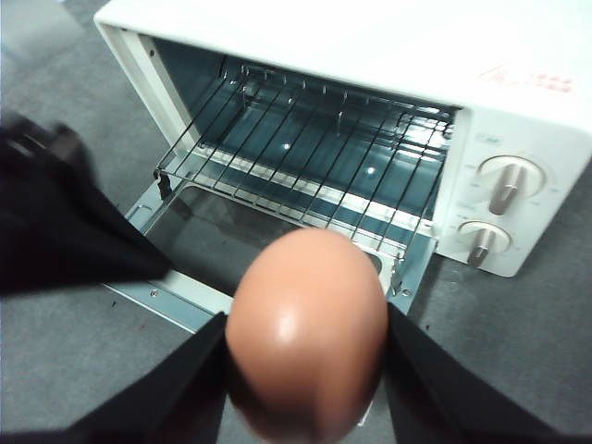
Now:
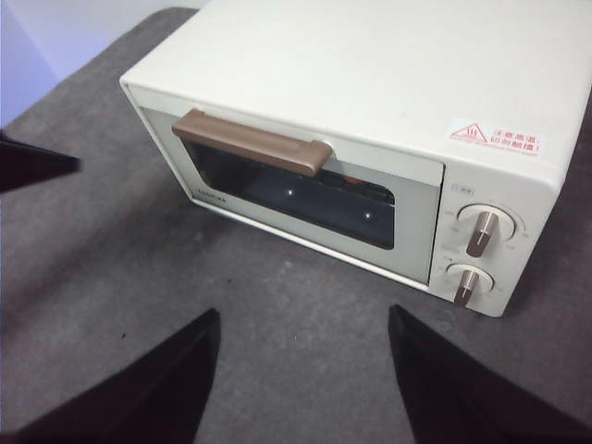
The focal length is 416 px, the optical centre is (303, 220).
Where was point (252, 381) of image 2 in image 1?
hidden
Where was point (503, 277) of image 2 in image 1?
[522, 236]
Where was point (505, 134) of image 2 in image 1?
[538, 76]
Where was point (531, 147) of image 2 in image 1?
[567, 89]
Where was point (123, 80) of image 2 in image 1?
[99, 19]
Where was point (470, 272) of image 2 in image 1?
[487, 230]
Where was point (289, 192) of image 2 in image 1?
[286, 147]
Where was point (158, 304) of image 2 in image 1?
hidden
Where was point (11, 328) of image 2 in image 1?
out of view
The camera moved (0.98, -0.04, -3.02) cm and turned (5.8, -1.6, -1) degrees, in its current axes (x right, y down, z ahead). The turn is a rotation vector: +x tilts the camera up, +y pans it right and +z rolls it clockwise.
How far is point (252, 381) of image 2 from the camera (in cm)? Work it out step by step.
In image 1: hidden, so can't triangulate
Depth ≈ 39.2 cm
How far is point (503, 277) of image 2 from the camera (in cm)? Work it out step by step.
In image 1: (522, 236)
Lens distortion: small
Without the rotation = (522, 236) rotated by (-5.8, 1.6, 1) degrees = (539, 283)
Shift in x = 539 - 503 = 36 px
Pixels from centre = 539 - 303 = 236 px
Depth = (focal length · move right - pixels from centre · move ahead) / shift = (416 · 0.98 - 236 · (-3.02)) / 36 = (407.68 - (-712.72)) / 36 = 1120.4 / 36 = 31.1 cm
